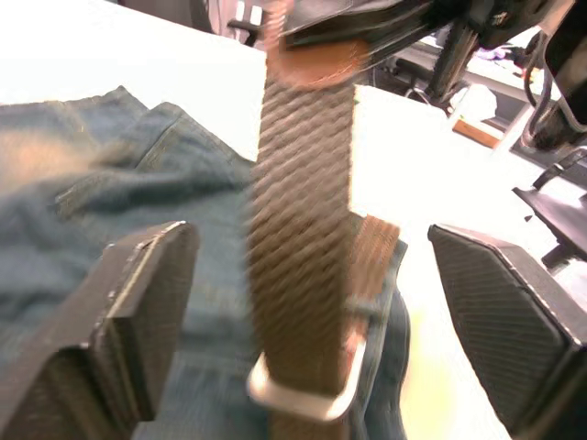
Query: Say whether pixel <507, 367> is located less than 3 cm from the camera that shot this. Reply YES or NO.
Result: NO.
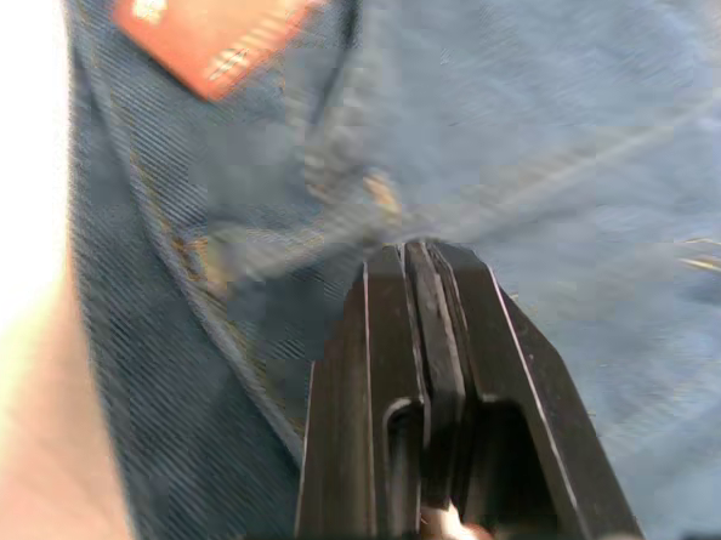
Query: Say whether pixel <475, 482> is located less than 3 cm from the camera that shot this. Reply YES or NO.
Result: NO.
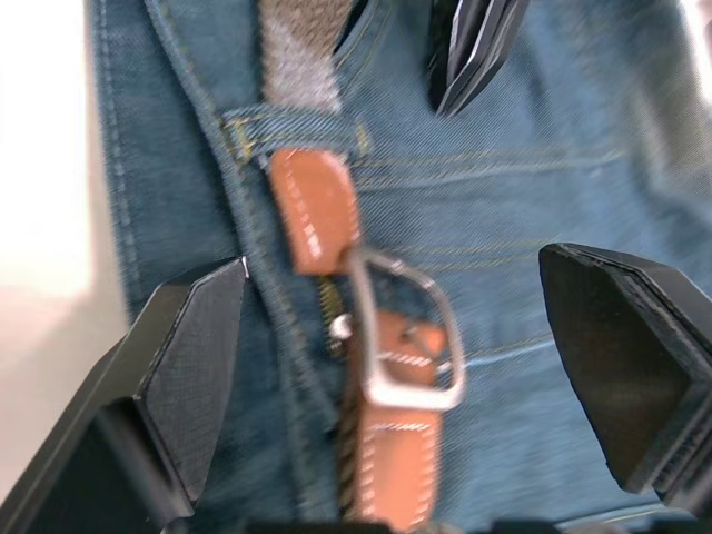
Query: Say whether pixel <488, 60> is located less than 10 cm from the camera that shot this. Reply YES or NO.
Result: NO.
